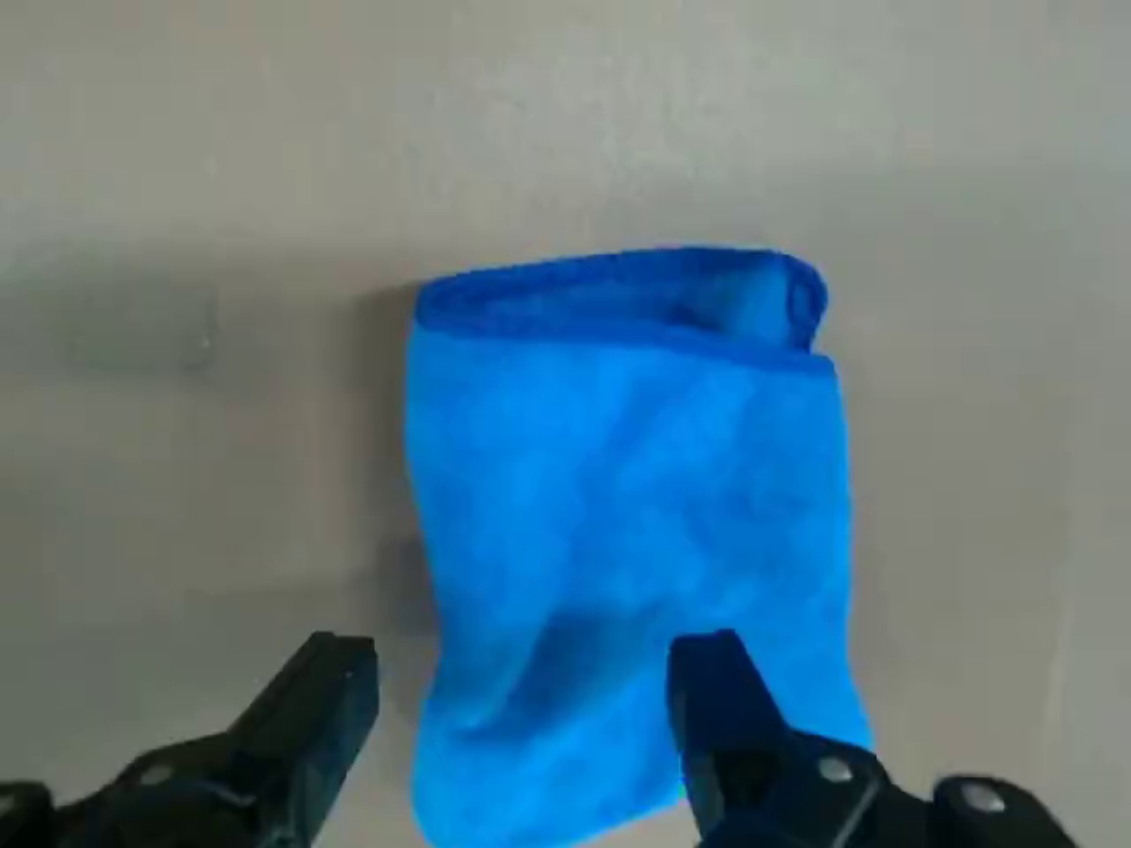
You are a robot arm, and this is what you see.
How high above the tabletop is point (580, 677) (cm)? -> 3.4 centimetres
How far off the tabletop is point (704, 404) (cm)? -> 3.5 centimetres
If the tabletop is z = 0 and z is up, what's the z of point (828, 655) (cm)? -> 3.3 centimetres
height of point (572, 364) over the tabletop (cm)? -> 3.5 centimetres
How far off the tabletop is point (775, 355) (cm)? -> 3.3 centimetres
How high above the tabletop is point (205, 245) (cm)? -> 0.0 centimetres
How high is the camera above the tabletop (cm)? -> 17.0 centimetres
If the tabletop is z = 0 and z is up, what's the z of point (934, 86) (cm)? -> 0.0 centimetres
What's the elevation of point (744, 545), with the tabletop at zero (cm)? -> 3.5 centimetres
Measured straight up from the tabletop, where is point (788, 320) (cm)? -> 2.6 centimetres
